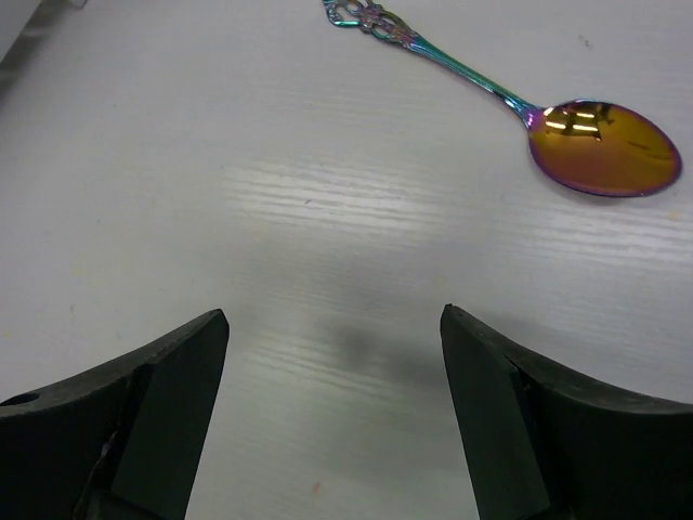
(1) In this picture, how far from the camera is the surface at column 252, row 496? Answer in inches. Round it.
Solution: 8 inches
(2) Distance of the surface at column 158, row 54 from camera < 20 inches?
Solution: yep
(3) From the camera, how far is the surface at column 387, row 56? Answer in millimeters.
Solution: 192 millimeters
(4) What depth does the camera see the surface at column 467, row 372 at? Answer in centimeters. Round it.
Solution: 12 centimeters
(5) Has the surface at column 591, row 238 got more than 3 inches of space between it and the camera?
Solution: yep
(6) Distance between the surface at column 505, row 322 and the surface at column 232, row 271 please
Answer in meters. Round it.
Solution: 0.13 meters
